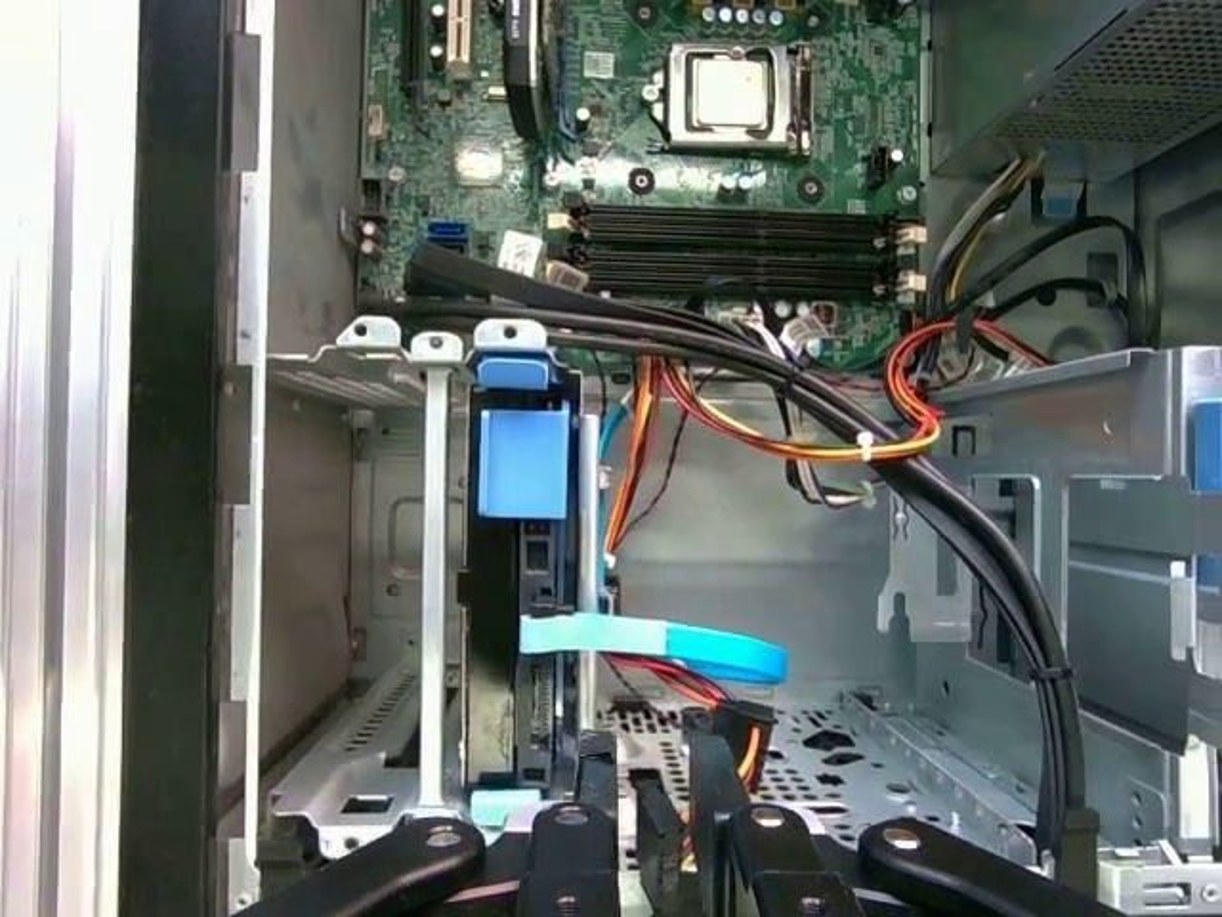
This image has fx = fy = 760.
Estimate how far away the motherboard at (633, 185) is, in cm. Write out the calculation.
Real size: about 24.3 cm
Edge pixels: (363, 185), (919, 185)
Size in the image = 919 - 363 = 556 px
Distance = focal length * real size / size in the image = 760 * 24.3 / 556 = 33.2 cm
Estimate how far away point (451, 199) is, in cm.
32.4
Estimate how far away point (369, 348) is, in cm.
18.7
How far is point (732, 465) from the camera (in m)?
0.348
